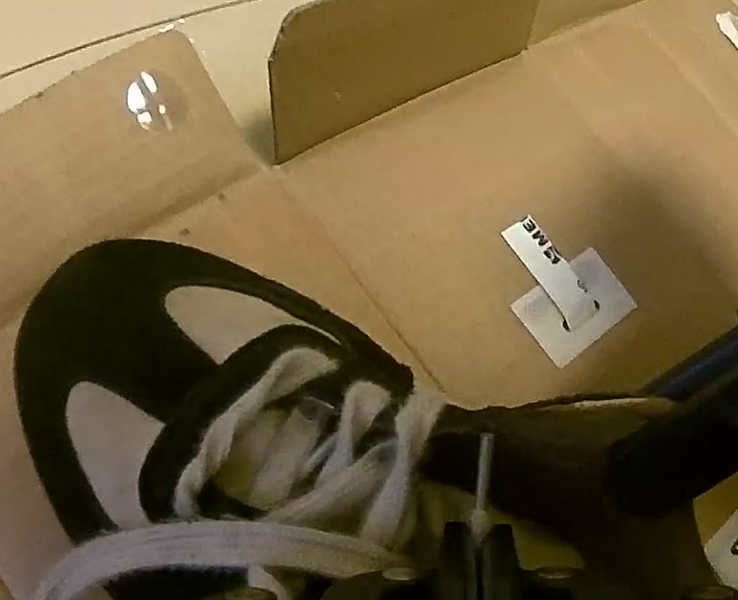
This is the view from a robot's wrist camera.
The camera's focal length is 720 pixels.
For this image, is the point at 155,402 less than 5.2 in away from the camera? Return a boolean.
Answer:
False
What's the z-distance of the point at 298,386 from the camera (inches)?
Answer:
6.7 in.
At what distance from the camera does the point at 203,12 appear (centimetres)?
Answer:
28.9 cm.
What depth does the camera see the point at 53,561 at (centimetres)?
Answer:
19.5 cm.
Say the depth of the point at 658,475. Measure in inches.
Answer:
5.7 in.
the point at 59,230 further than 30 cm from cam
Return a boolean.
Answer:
False
